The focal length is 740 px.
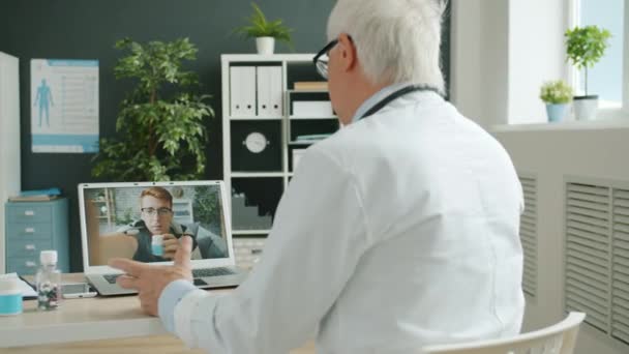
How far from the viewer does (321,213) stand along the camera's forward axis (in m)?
1.17

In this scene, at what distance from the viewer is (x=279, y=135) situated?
540 centimetres

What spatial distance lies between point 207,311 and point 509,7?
3709mm

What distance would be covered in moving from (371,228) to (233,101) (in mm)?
3850

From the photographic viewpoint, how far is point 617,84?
3889mm

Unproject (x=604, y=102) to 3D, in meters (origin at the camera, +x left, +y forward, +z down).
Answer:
(-1.58, 4.03, -0.40)

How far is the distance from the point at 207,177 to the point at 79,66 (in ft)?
3.96

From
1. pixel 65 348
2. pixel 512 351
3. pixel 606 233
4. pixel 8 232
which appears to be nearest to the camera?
pixel 512 351

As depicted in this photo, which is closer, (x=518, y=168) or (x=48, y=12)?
(x=518, y=168)

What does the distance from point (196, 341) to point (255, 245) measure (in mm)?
3537

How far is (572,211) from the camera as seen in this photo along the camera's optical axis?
127 inches

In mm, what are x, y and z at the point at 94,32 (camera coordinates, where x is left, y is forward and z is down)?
(1583, 5320, -1039)

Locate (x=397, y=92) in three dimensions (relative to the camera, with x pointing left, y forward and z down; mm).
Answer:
(-146, 1298, -148)

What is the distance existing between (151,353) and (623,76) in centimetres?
265

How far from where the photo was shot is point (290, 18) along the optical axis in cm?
543

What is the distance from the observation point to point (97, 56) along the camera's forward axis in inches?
209

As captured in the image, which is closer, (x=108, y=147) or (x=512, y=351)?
(x=512, y=351)

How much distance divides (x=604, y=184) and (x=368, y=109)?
1.89 m

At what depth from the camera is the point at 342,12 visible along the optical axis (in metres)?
1.36

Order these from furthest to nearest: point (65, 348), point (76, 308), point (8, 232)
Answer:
point (8, 232) → point (65, 348) → point (76, 308)

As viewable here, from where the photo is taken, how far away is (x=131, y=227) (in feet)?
7.28

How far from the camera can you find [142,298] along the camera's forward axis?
1719 mm

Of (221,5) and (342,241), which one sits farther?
(221,5)
